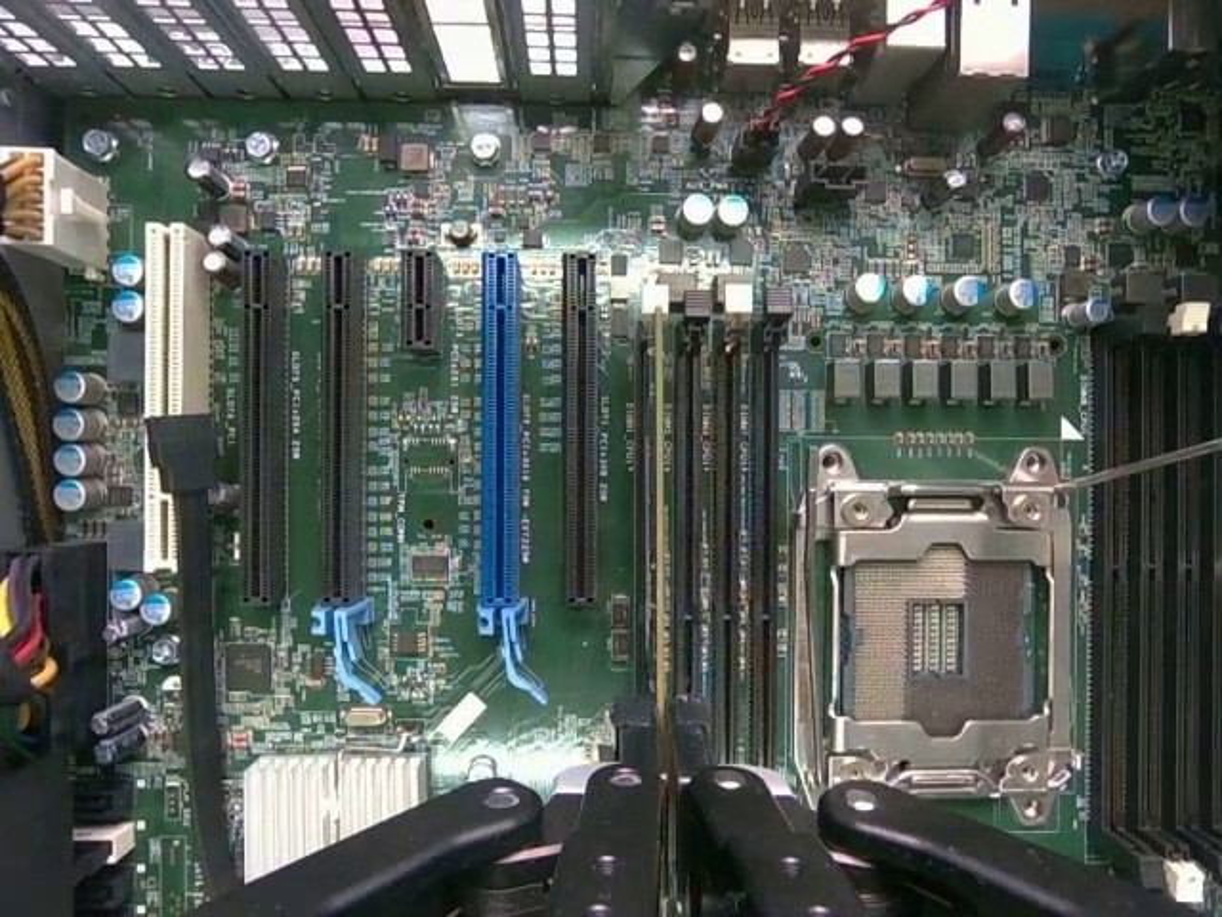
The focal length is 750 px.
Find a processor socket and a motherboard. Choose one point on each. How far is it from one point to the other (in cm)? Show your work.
Processor socket: pixel (944, 688), depth ≈ 20.1 cm
Motherboard: pixel (600, 411), depth ≈ 20.1 cm
Offset in the image plane ≈ 11.9 cm
Depth offset = 20.1 − 20.1 = 0.0 cm
Straight-line distance = √(offset in the image plane² + depth offset²) = √(11.9² + 0.0²) = 11.9 cm
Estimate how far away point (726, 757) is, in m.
0.20
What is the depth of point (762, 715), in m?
0.20
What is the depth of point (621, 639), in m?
0.20
